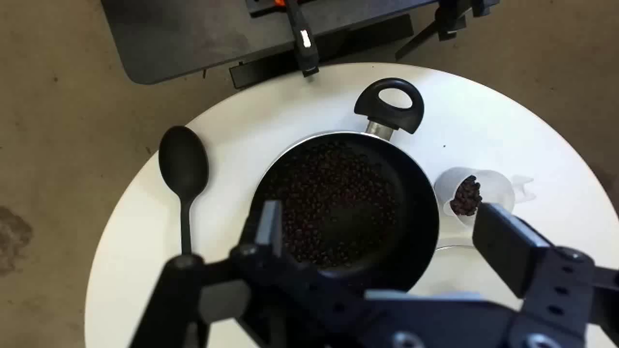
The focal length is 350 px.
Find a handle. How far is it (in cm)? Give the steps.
Location: (392, 116)
Edges: (361, 92), (423, 112)
Size in the image = √((423 - 361)² + (112 - 92)²) = 65 px
Physical size ≈ 8.0 cm
Distance = focal length · physical size / size in the image = 350 · 8.0 / 65 = 43.1 cm
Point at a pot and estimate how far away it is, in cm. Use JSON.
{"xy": [390, 268], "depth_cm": 55.3}
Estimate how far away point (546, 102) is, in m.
1.396
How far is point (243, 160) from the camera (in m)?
0.561
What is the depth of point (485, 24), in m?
1.347
